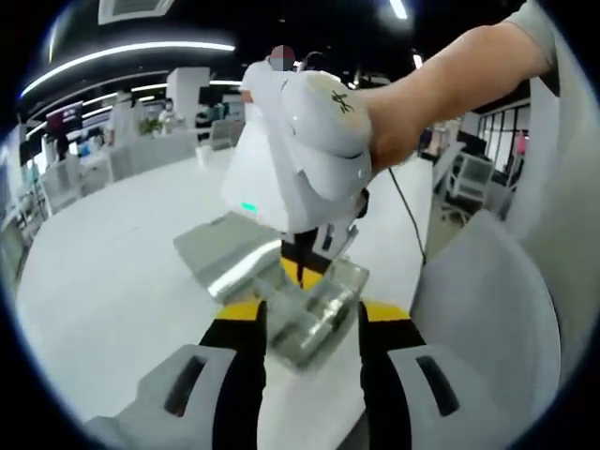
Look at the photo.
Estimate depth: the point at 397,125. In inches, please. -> 4.7 in or so.
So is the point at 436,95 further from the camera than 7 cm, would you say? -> Yes
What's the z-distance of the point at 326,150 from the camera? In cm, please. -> It's about 6.3 cm away.
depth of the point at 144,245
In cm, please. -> 31.9 cm.
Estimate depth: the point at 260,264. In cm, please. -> Somewhere near 27.3 cm.
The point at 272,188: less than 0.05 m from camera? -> No
